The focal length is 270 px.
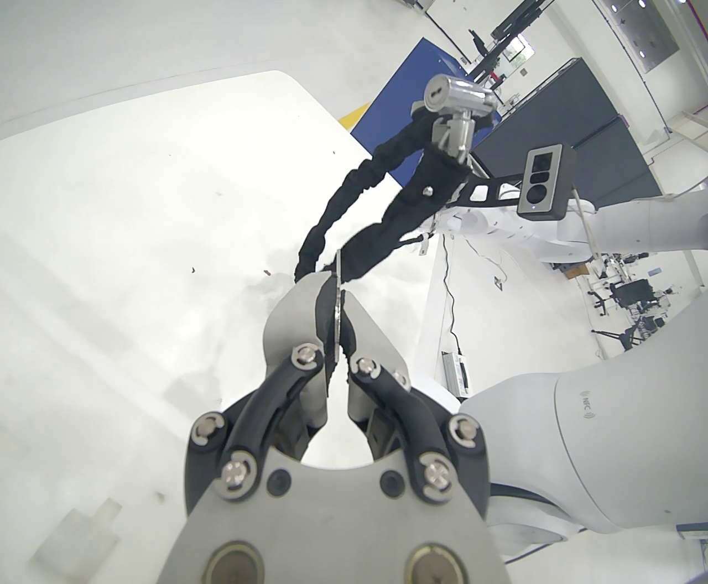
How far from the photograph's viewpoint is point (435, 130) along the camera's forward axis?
0.181 meters

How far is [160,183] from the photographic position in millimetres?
328

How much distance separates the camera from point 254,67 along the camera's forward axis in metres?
1.700

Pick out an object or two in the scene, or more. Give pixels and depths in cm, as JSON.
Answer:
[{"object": "key", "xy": [338, 311], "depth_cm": 11.9}]

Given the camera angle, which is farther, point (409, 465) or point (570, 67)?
point (570, 67)

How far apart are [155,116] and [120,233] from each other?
0.215m

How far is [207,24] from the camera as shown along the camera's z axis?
1.609 m

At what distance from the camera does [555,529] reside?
13.27 inches

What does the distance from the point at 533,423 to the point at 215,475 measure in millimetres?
451

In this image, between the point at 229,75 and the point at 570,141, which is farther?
the point at 570,141

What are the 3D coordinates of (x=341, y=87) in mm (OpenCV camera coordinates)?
(23, -1905, 2338)

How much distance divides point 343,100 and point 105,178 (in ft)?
8.299

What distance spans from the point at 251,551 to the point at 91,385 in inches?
8.50

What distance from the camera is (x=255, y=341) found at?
31.5 cm

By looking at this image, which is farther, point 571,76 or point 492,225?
point 571,76

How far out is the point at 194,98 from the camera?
0.422 meters

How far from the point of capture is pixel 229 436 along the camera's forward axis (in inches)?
2.69

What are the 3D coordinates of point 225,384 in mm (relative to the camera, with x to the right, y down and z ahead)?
(-119, 93, 276)
